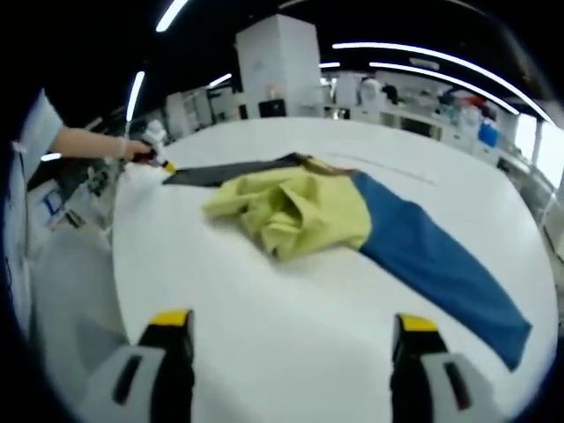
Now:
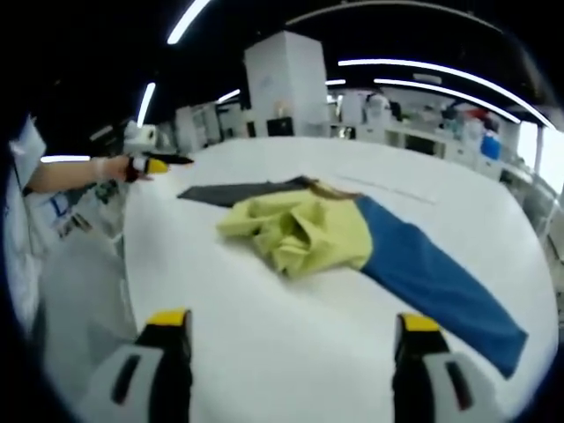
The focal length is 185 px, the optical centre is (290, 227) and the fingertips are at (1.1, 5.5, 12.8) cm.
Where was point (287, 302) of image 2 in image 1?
[280, 286]
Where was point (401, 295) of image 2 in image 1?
[403, 278]
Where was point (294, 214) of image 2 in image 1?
[285, 189]
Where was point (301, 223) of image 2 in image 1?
[292, 198]
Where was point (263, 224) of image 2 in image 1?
[250, 201]
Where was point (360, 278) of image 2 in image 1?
[359, 258]
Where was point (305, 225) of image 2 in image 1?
[296, 200]
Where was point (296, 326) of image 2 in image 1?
[288, 313]
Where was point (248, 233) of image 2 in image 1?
[236, 212]
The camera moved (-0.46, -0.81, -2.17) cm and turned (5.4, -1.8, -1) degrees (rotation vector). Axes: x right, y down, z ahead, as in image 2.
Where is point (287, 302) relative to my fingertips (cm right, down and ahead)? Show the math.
Match in image 1: (280, 286)
Lens distortion: small
Without the rotation = (280, 286) rotated by (-5.4, 1.8, 1) degrees = (284, 306)
Parallax in y = 306 - 302 = 4 px, too small to triangulate
Estimated depth ~ 20.1 cm
Right of the camera ~ -0.3 cm
Down from the camera ~ 8.7 cm
Offset = (right, down, depth) - fingertips = (-0.3, 8.7, 20.1) - (1.1, 5.5, 12.8) = (-1.4, 3.2, 7.3) cm
Between the fingers? no
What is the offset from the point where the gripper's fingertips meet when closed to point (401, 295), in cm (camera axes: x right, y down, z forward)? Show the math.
Match in image 1: (403, 278)
Lens distortion: too large to triangulate
Estimated depth ~ 18.2 cm
Right of the camera ~ 13.3 cm
Down from the camera ~ 8.2 cm
Offset = (right, down, depth) - fingertips = (13.3, 8.2, 18.2) - (1.1, 5.5, 12.8) = (12.2, 2.7, 5.4) cm
Between the fingers? no
